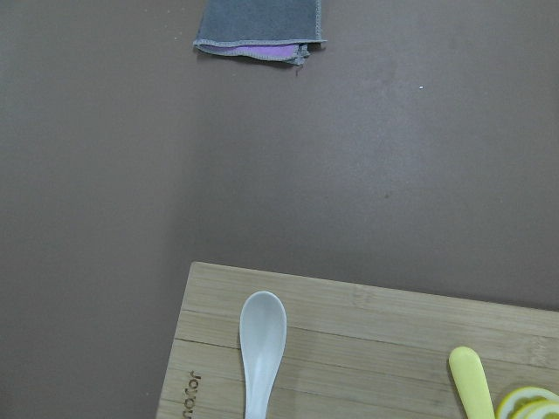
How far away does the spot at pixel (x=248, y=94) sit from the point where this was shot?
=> 41.6 cm
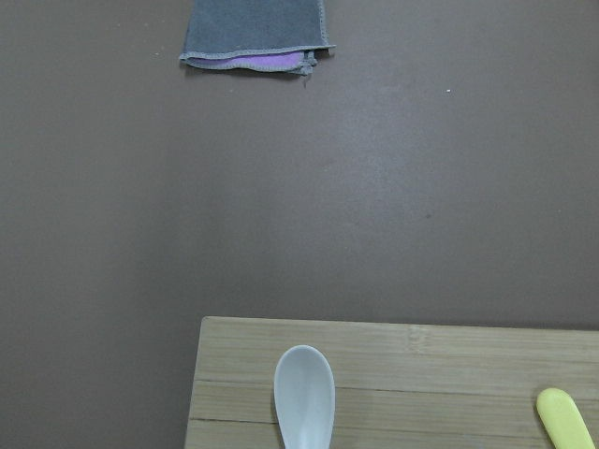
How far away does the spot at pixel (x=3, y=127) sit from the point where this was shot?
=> 37.9 cm
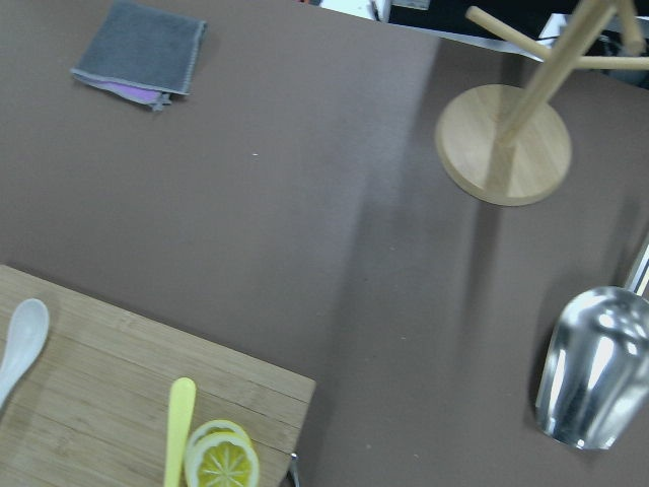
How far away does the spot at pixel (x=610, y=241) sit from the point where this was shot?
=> 49.6 cm
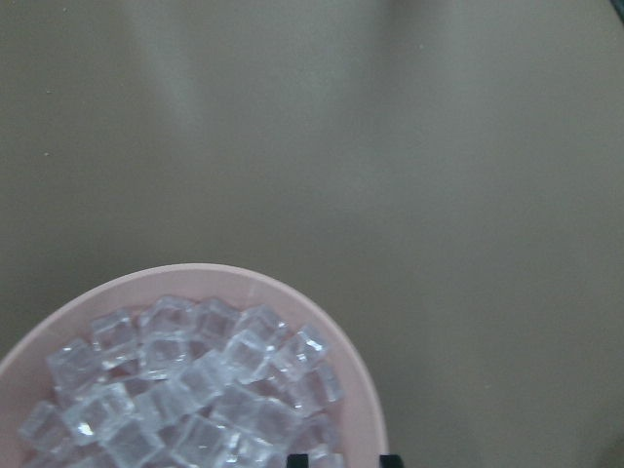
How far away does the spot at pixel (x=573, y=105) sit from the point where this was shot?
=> 47.1 cm
